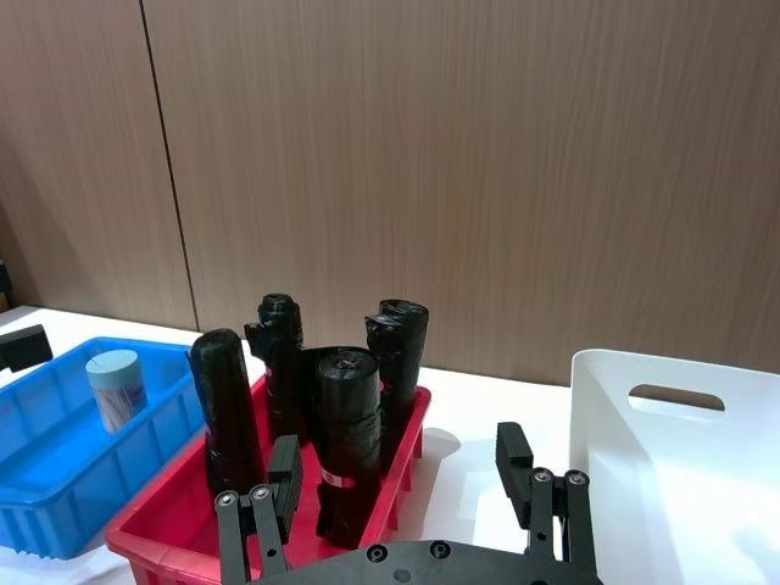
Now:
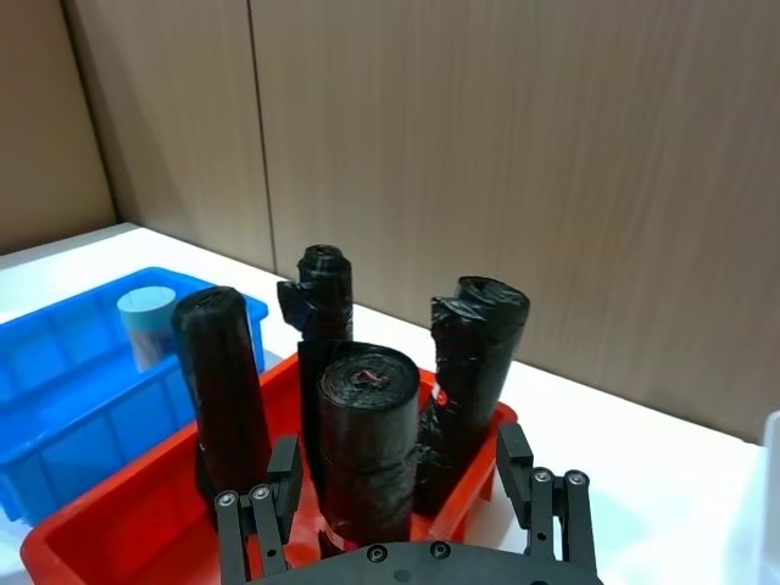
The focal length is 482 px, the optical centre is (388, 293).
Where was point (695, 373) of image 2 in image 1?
[538, 348]
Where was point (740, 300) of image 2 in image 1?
[553, 294]
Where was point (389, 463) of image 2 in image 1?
[368, 413]
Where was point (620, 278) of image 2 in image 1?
[480, 291]
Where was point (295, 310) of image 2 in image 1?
[260, 343]
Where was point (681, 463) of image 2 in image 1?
[539, 410]
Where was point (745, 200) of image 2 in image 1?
[543, 230]
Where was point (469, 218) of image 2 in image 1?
[367, 262]
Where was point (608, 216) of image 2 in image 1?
[465, 249]
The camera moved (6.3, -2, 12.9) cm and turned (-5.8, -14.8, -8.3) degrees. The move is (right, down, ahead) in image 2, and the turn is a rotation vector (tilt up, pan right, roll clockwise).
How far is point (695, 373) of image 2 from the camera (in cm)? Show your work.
In image 1: (538, 348)
Lens distortion: small
Corrected for the turn = (538, 348) rotated by (5.8, 14.8, 8.3) degrees = (680, 336)
Parallax in y = 336 - 373 = -37 px
Pixels from centre = 336 - 293 = 43 px
Depth = (focal length × move down - pixels from centre × move ahead) / parallax = (482 × (-2) - 43 × 12.9) / (-37) = (-964 - 554.7) / (-37) = -1518.7 / (-37) = 41.0 cm
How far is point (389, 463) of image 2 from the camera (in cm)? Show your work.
In image 1: (368, 413)
Lens distortion: small
Corrected for the turn = (368, 413) rotated by (5.8, 14.8, 8.3) degrees = (479, 369)
Parallax in y = 369 - 463 = -94 px
Pixels from centre = 369 - 293 = 76 px
Depth = (focal length × move down - pixels from centre × move ahead) / parallax = (482 × (-2) - 76 × 12.9) / (-94) = (-964 - 980.4) / (-94) = -1944.4 / (-94) = 20.7 cm
